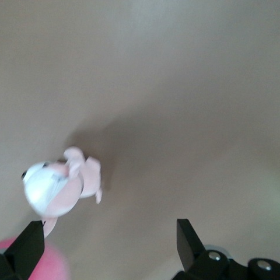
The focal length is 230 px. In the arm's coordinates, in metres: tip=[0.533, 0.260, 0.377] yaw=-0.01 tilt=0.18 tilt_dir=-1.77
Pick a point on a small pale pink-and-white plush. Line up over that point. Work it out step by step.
Small pale pink-and-white plush: at (59, 184)
Going straight down, the gripper lands at: (123, 118)
Offset right in the image ≈ -0.113 m
Offset up in the image ≈ -0.086 m
Image right, in the arm's axes = (cos(yaw), sin(yaw)) = (cos(-0.01), sin(-0.01)) = (1.000, -0.010)
Image up, in the arm's axes = (-sin(yaw), cos(yaw)) = (0.010, 1.000)
Move = offset right · image right + offset up · image up = -0.113 · (1.000, -0.010) + (-0.086) · (0.010, 1.000) = (-0.114, -0.085) m
Goal = tip + move = (0.533, 0.260) + (-0.114, -0.085) = (0.419, 0.175) m
Length of the move = √((-0.114)² + (-0.085)²) = 0.142 m
Lined up before the move (within 0.02 m)? 0.142 ≥ 0.02, so no
